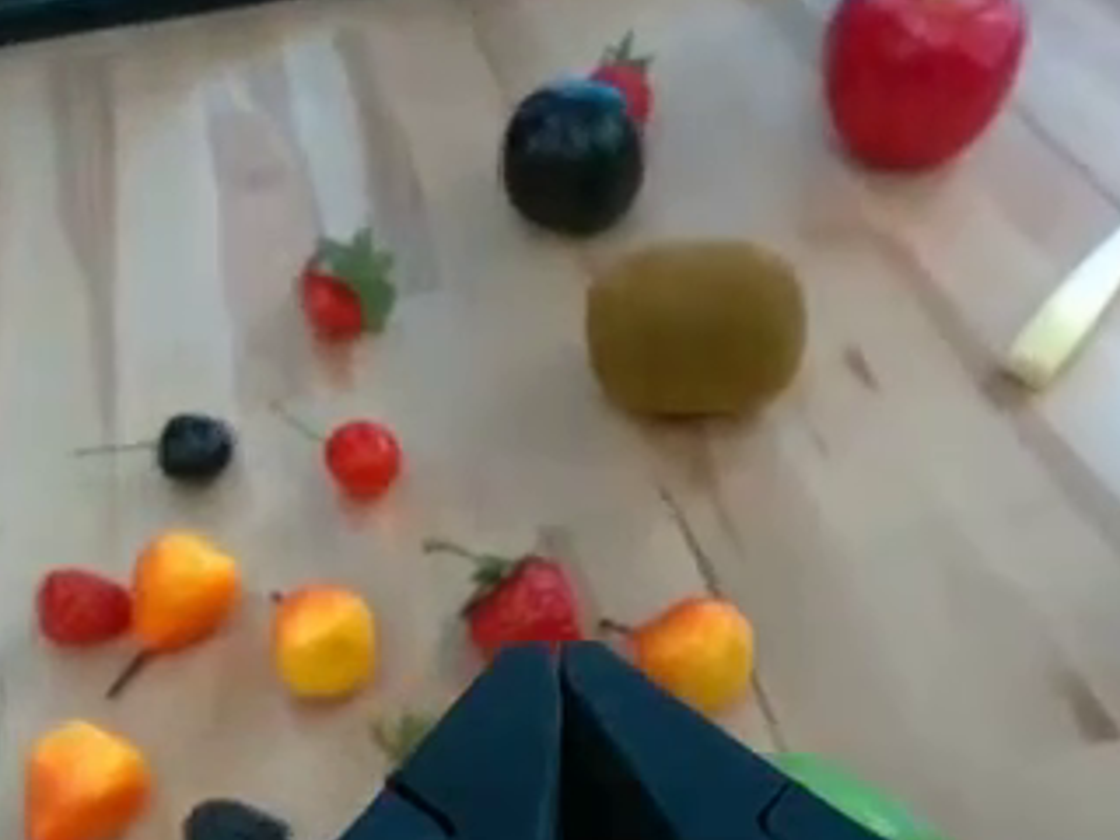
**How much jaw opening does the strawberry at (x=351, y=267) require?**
3.2cm.

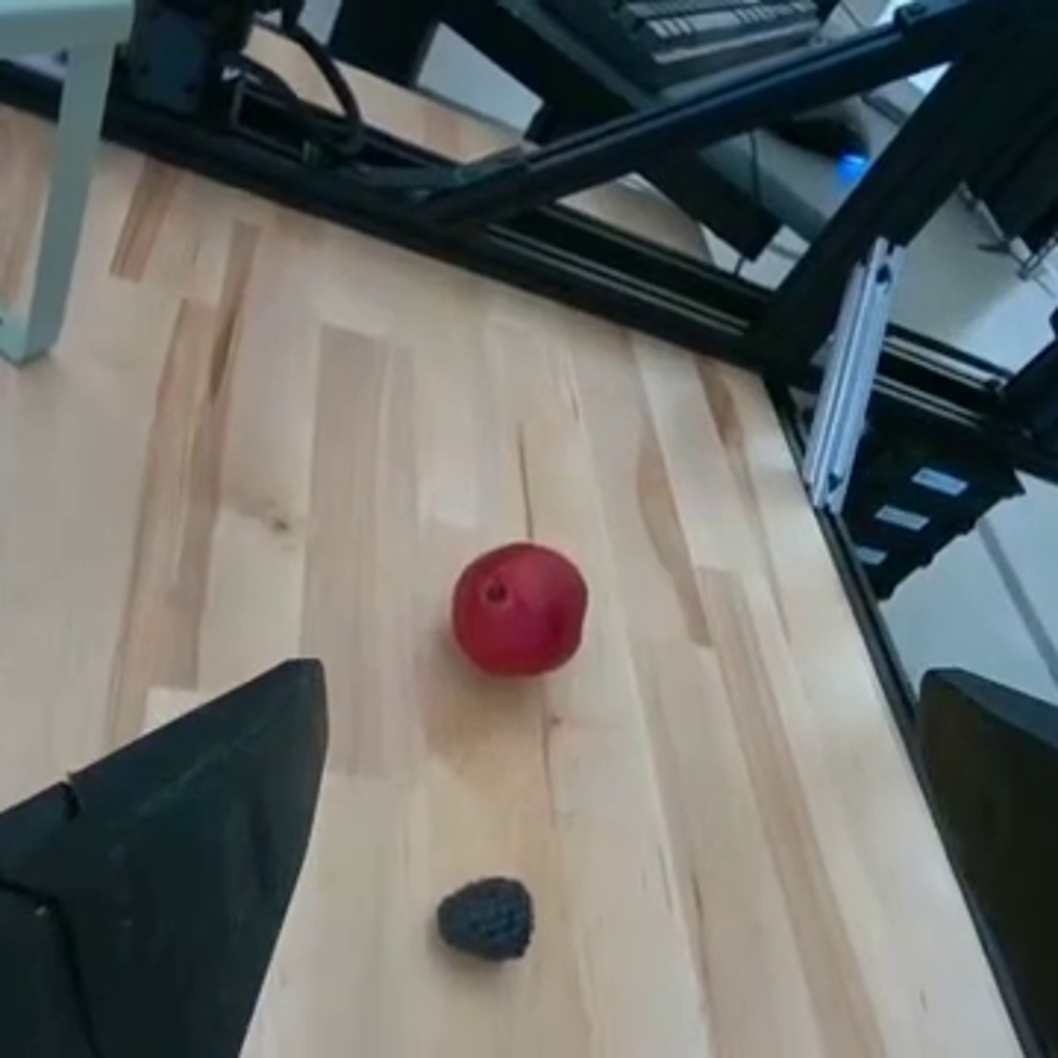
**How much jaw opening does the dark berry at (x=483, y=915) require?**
2.6cm.

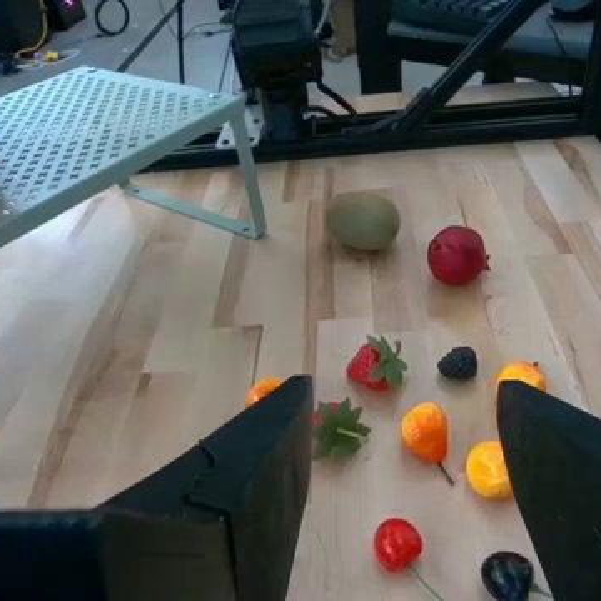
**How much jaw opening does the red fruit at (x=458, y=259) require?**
4.3cm.

